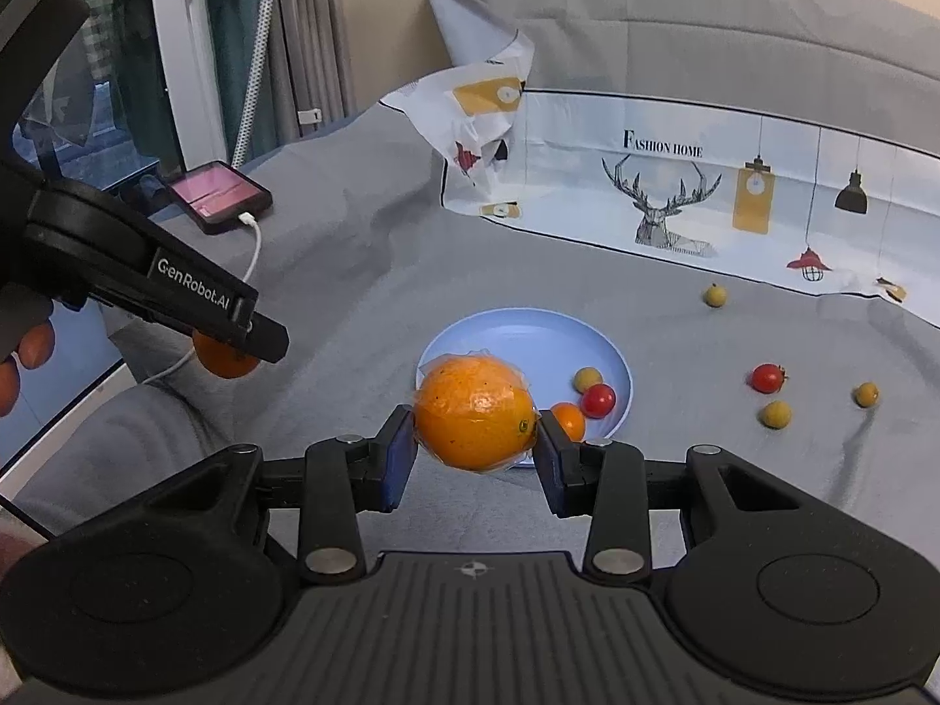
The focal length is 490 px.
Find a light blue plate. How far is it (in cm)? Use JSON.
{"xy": [539, 342], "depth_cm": 49.7}
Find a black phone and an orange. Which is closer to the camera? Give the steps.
Black phone: pixel (213, 191), depth ≈ 44.5 cm
Orange: pixel (474, 409), depth ≈ 12.5 cm
Compare the depths: 12.5 < 44.5
Closer: orange
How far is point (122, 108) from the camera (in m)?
1.678
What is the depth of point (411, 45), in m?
0.992
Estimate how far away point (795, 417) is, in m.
0.394
